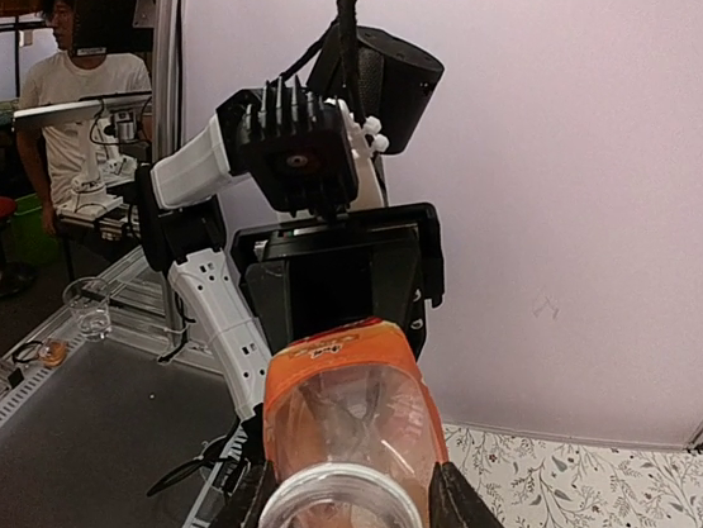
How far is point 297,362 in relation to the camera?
12.6 centimetres

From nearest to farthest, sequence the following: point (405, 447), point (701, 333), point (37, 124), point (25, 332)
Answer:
1. point (405, 447)
2. point (701, 333)
3. point (37, 124)
4. point (25, 332)

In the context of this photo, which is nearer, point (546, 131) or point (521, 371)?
point (546, 131)

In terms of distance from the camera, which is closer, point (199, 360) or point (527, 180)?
point (527, 180)

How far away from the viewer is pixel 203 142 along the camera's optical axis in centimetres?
35.5

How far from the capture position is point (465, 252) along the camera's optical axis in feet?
1.86

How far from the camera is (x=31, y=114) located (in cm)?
55.5

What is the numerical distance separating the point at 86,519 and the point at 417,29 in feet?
2.35

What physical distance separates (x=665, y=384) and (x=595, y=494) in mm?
237

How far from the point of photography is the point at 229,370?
44.5 cm

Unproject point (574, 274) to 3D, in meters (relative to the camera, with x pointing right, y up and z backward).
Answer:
(0.311, -0.014, -0.549)

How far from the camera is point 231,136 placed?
1.013 feet

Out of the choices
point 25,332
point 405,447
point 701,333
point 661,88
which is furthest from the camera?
point 25,332

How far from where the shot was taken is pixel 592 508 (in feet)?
1.61

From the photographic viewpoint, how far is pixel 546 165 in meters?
0.50

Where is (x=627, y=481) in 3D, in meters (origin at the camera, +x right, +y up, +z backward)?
(0.441, -0.347, -0.530)

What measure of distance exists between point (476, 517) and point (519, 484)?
1.916 ft

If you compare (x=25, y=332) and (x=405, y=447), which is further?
(x=25, y=332)

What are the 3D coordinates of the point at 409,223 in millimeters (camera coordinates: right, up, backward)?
(27, 18, -195)

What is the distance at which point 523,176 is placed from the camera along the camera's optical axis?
509 millimetres

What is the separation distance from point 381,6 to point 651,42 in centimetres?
34.2

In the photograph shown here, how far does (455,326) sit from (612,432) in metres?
0.39

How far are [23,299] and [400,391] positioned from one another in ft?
8.61
